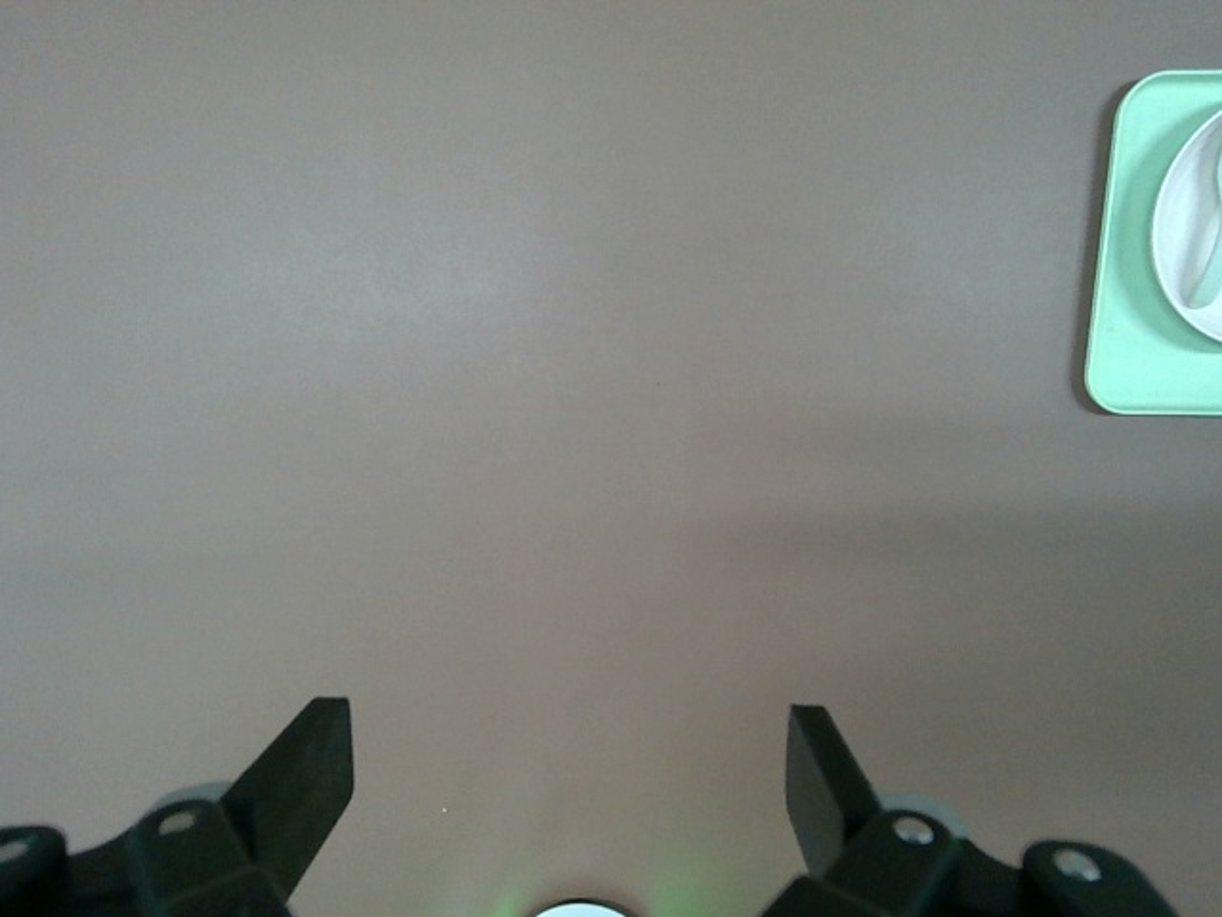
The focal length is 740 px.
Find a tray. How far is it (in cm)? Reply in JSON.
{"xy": [1146, 373], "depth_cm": 61.2}
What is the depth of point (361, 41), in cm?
59.2
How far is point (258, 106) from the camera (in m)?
0.602
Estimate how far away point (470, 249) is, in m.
0.615
